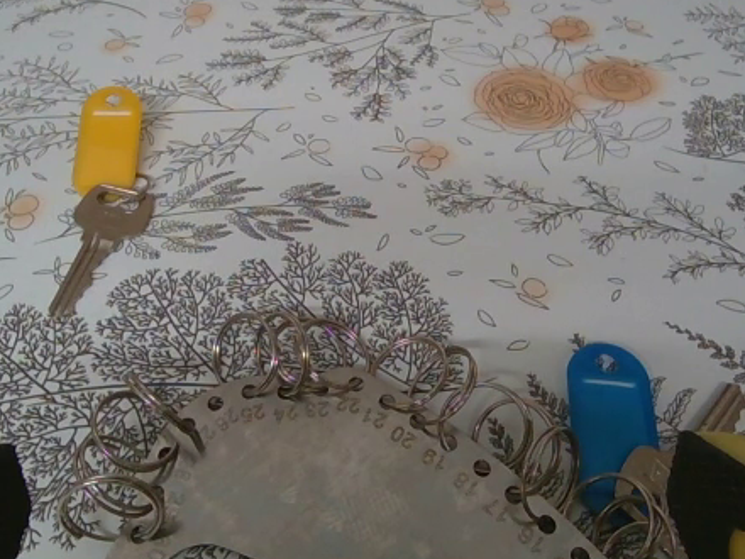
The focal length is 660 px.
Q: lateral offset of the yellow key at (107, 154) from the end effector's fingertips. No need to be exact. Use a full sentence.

The arm's lateral step to align the jaws with the yellow key at (107, 154) is 8 cm to the left.

